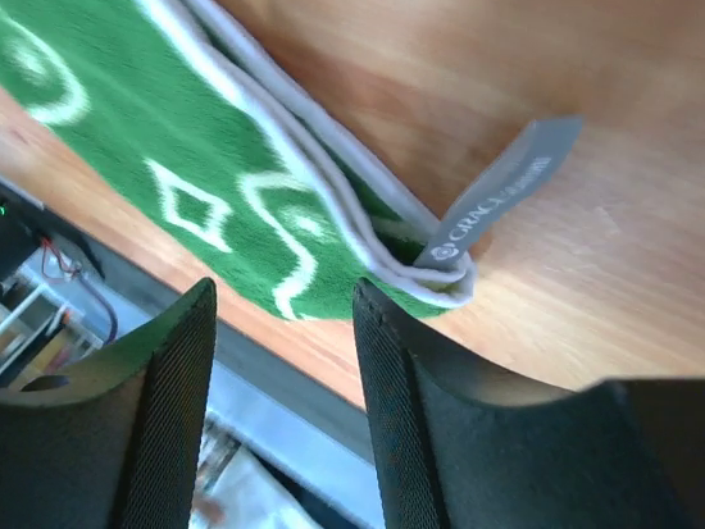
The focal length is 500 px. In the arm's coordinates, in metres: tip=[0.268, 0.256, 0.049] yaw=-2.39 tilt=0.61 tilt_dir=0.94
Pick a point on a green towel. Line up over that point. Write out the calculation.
Green towel: pixel (85, 39)
Where the gripper would land: (322, 238)
Error right in the image ≈ -0.084 m
Error up in the image ≈ 0.042 m
Image right, in the arm's axes = (cos(yaw), sin(yaw)) = (cos(-2.39), sin(-2.39)) = (-0.731, -0.683)
Image up, in the arm's axes = (-sin(yaw), cos(yaw)) = (0.683, -0.731)
Move = error right × image right + error up × image up = -0.084 × (-0.731, -0.683) + 0.042 × (0.683, -0.731) = (0.090, 0.027) m
Target = tip + move = (0.268, 0.256) + (0.090, 0.027) = (0.358, 0.283) m
Distance to move = √(0.090² + 0.027²) = 0.094 m
Lined up to begin with (within 0.02 m)? 0.094 ≥ 0.02, so no
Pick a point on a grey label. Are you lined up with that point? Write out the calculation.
Grey label: pixel (527, 164)
Where the gripper would land: (322, 238)
Error right in the image ≈ 0.042 m
Error up in the image ≈ 0.054 m
Image right, in the arm's axes = (cos(yaw), sin(yaw)) = (cos(-2.39), sin(-2.39)) = (-0.731, -0.683)
Image up, in the arm's axes = (-sin(yaw), cos(yaw)) = (0.683, -0.731)
Move = error right × image right + error up × image up = 0.042 × (-0.731, -0.683) + 0.054 × (0.683, -0.731) = (0.006, -0.068) m
Target = tip + move = (0.268, 0.256) + (0.006, -0.068) = (0.274, 0.188) m
Distance to move = √(0.006² + (-0.068)²) = 0.068 m
Lined up (within 0.02 m)? 0.068 ≥ 0.02, so no
